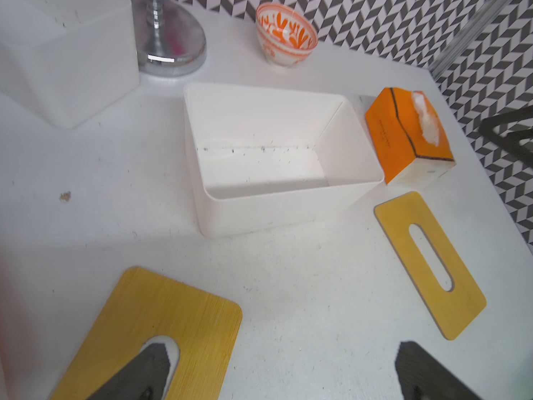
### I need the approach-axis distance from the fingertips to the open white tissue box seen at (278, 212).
18.5 centimetres

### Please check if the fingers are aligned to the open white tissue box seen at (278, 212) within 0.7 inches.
no

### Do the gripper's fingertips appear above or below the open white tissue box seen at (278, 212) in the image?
below

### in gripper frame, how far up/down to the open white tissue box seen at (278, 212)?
down 3.6 centimetres

